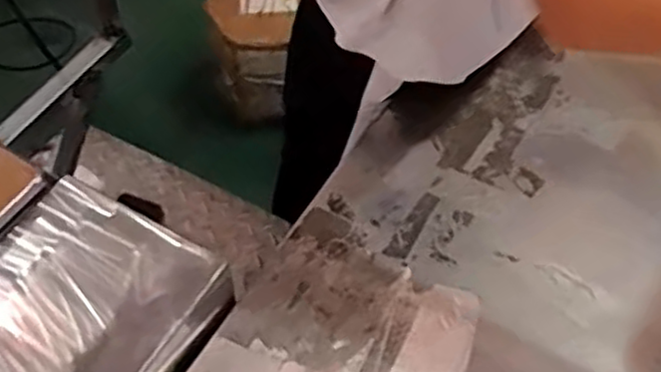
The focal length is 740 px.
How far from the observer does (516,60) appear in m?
0.916

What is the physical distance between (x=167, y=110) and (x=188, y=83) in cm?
9.1

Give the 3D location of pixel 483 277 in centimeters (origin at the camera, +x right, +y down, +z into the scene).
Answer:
(14.4, 8.9, 73.3)

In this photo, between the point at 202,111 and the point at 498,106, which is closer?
the point at 498,106

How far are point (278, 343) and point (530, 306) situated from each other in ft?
0.778

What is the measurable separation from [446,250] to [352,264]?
0.307ft

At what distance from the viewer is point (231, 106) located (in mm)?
1806

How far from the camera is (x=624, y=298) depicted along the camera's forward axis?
72.3 cm

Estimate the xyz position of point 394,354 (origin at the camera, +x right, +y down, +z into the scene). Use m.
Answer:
(0.057, 0.153, 0.676)

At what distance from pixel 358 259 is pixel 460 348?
0.419ft

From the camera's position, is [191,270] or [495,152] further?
[495,152]

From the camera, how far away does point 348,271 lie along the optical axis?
0.727 metres

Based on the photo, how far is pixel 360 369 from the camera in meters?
0.666

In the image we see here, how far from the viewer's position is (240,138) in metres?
1.789

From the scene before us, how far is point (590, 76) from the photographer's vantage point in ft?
2.933

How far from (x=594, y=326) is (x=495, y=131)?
238mm

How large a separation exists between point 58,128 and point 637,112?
683mm

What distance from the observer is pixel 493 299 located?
0.718 metres

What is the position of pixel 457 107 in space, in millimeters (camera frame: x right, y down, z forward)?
(140, -88, 869)

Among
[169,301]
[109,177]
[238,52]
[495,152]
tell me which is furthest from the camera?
[238,52]

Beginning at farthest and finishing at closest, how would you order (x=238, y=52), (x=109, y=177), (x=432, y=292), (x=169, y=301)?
1. (x=238, y=52)
2. (x=109, y=177)
3. (x=432, y=292)
4. (x=169, y=301)

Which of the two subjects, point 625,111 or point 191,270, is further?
point 625,111

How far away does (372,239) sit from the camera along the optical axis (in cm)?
75.1
